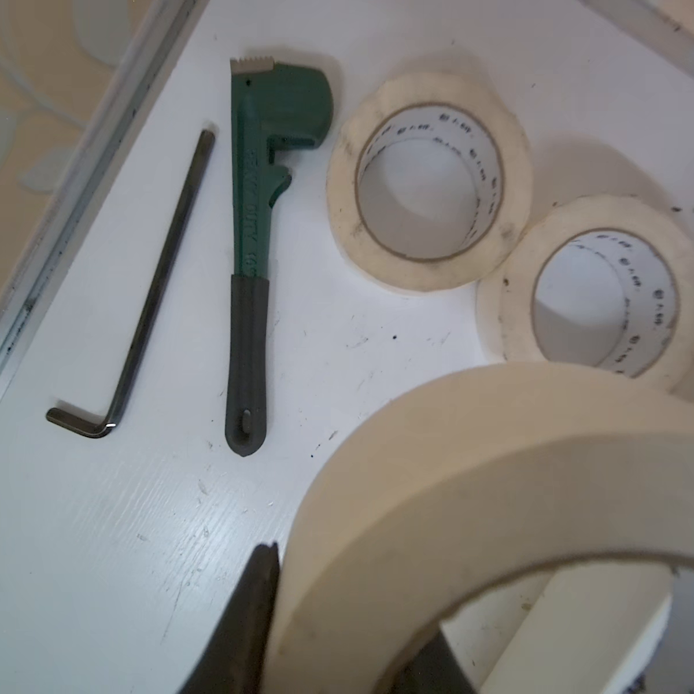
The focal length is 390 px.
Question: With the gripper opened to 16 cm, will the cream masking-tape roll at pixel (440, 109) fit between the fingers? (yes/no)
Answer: Yes

